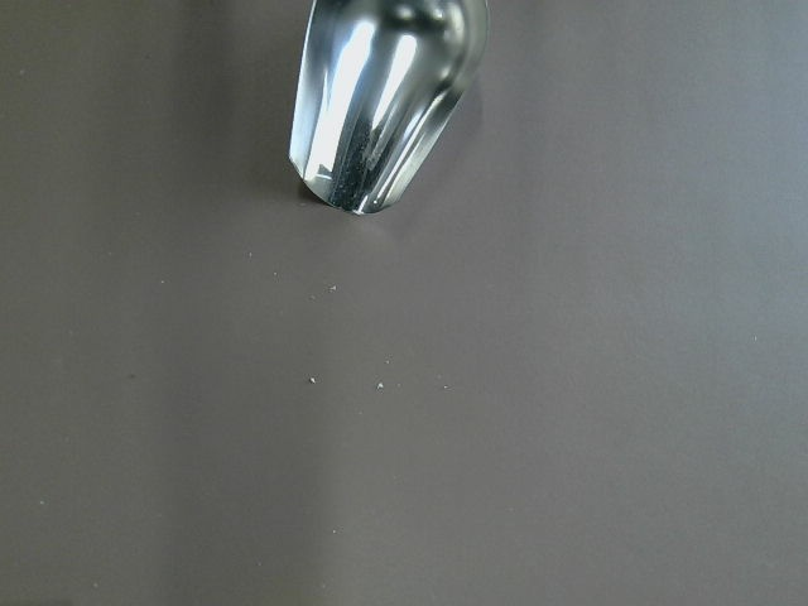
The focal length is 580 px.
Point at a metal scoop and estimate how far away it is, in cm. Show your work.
Location: (388, 68)
Edges: (299, 89), (451, 111)
Size in pixels = √((451 - 299)² + (111 - 89)²) = 154 px
True size ≈ 8.6 cm
Depth = focal length × true size / size in pixels = 580 × 8.6 / 154 = 32.4 cm
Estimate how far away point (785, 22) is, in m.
0.357
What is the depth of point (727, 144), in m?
0.353
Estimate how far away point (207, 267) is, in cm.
34.8
